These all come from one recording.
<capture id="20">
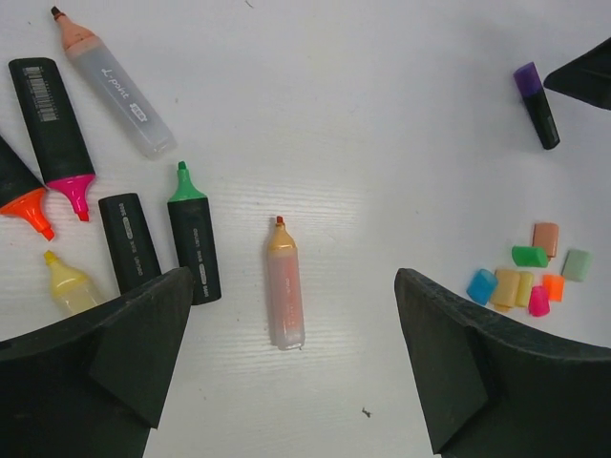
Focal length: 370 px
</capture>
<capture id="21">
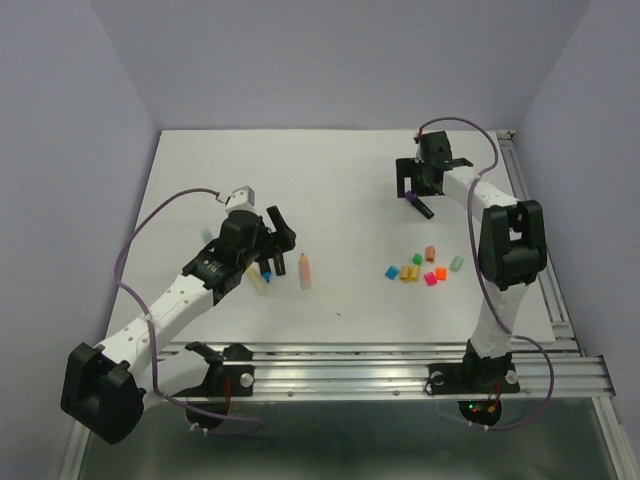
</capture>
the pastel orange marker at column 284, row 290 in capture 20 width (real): 2.2 centimeters
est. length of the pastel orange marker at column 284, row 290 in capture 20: 10.3 centimeters
